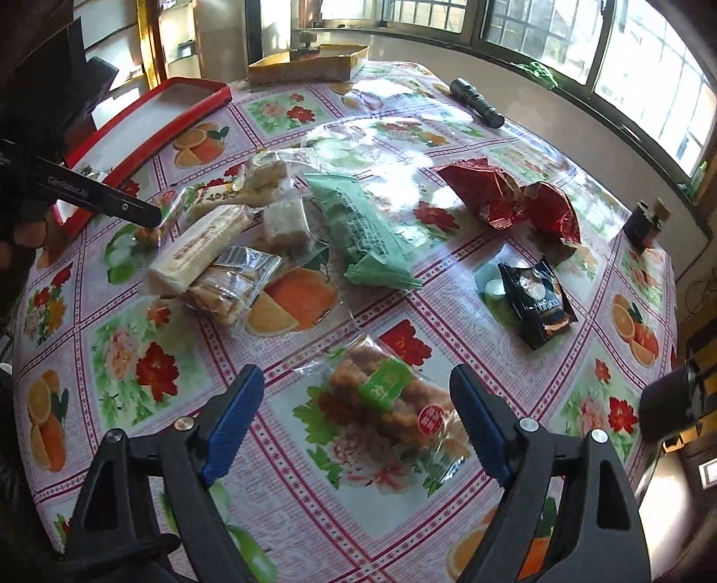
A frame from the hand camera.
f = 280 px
the black flashlight at x=477, y=103 depth estimate - 15.6 inches
point x=463, y=109 depth estimate - 16.0 inches
the yellow box at x=309, y=65 depth estimate - 12.8 inches
the green packet at x=363, y=224 depth estimate - 7.0 inches
point x=162, y=103 depth estimate - 11.7 inches
